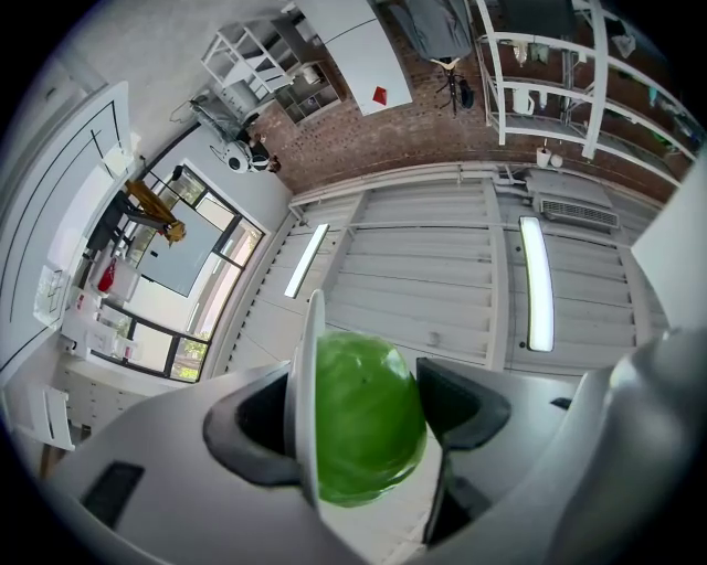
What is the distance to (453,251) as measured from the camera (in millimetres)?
1701

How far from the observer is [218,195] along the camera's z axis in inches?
95.83

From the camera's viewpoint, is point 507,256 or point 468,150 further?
point 468,150

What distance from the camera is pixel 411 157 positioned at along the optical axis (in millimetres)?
2034

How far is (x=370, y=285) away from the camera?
196.9cm

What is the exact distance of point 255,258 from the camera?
122.47 inches

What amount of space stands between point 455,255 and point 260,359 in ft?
9.842

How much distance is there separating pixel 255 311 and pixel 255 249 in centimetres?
138.5

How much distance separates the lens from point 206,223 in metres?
1.953

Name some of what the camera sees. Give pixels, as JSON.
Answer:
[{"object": "white plate", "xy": [303, 375]}]

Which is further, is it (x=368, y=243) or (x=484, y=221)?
(x=368, y=243)

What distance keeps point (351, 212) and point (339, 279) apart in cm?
110.0

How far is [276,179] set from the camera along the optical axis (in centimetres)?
316.0

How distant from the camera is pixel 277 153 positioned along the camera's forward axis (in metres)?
2.578

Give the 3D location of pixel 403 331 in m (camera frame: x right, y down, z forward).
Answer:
(0.471, 0.482, 1.565)

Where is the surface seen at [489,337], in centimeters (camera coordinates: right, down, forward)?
(113.6, 46.4, 115.5)

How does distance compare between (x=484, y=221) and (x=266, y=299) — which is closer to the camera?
(x=484, y=221)

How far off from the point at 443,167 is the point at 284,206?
3.269 m
